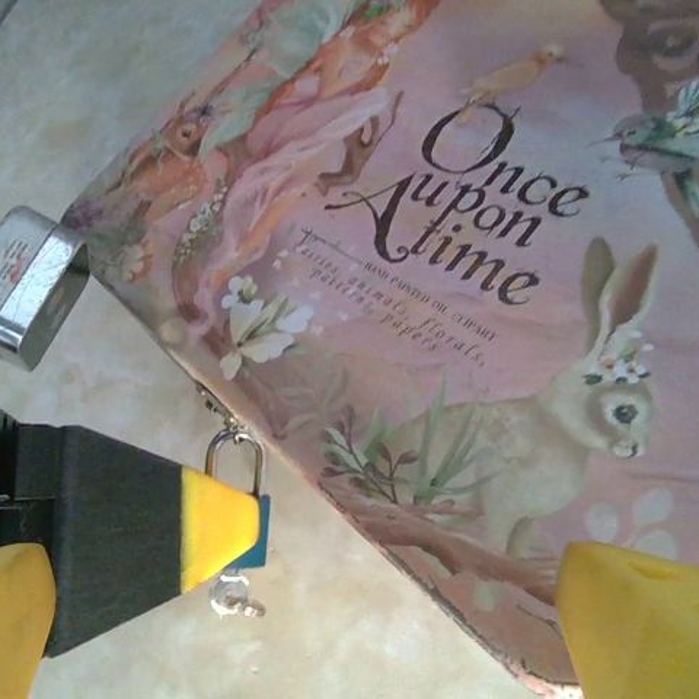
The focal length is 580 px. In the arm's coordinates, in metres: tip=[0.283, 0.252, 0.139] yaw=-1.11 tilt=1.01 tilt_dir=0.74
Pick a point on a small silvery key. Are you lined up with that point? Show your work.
Small silvery key: at (232, 594)
Going straight down, the gripper lands at: (457, 621)
Error right in the image ~ -0.089 m
Error up in the image ~ 0.013 m
Image right, in the arm's axes = (cos(yaw), sin(yaw)) = (cos(-1.11), sin(-1.11)) = (0.445, -0.896)
Image up, in the arm's axes = (-sin(yaw), cos(yaw)) = (0.896, 0.445)
Move = error right * image right + error up * image up = -0.089 * (0.445, -0.896) + 0.013 * (0.896, 0.445) = (-0.028, 0.086) m
Target = tip + move = (0.283, 0.252) + (-0.028, 0.086) = (0.255, 0.338) m
Length of the move = sqrt((-0.028)**2 + 0.086**2) = 0.090 m
Lined up (within 0.02 m)? 0.090 >= 0.02, so no
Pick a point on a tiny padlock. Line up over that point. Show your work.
Tiny padlock: at (258, 555)
Going straight down, the gripper lands at: (457, 621)
Error right in the image ~ -0.055 m
Error up in the image ~ 0.020 m
Image right, in the arm's axes = (cos(yaw), sin(yaw)) = (cos(-1.11), sin(-1.11)) = (0.445, -0.896)
Image up, in the arm's axes = (-sin(yaw), cos(yaw)) = (0.896, 0.445)
Move = error right * image right + error up * image up = -0.055 * (0.445, -0.896) + 0.020 * (0.896, 0.445) = (-0.007, 0.058) m
Target = tip + move = (0.283, 0.252) + (-0.007, 0.058) = (0.276, 0.310) m
Length of the move = sqrt((-0.007)**2 + 0.058**2) = 0.058 m
Already lined up (within 0.02 m)? 0.058 >= 0.02, so no
